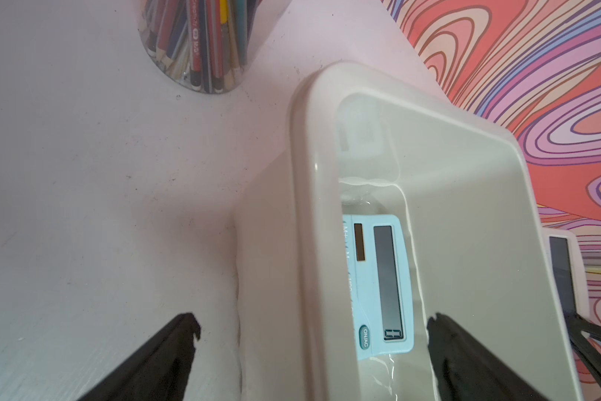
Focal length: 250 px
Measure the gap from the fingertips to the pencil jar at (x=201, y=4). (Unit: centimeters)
17.4 centimeters.
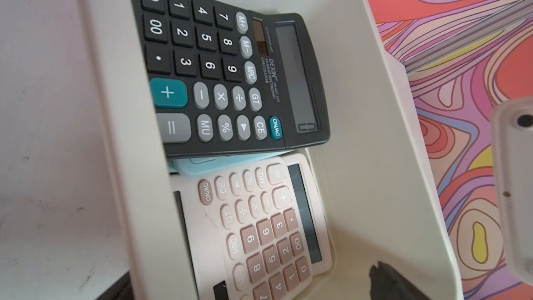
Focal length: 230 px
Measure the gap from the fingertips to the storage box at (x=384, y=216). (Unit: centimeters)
17.0 centimeters.
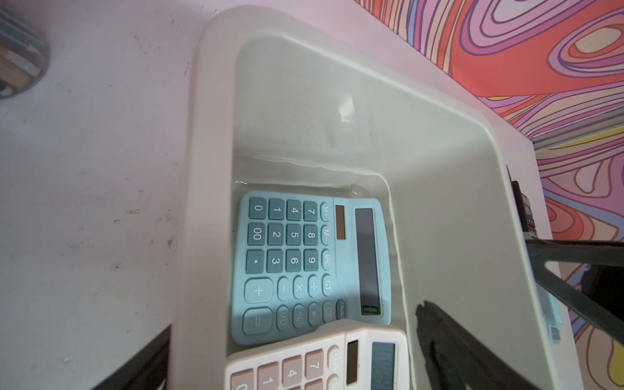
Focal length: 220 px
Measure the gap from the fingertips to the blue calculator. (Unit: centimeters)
9.1 centimeters.
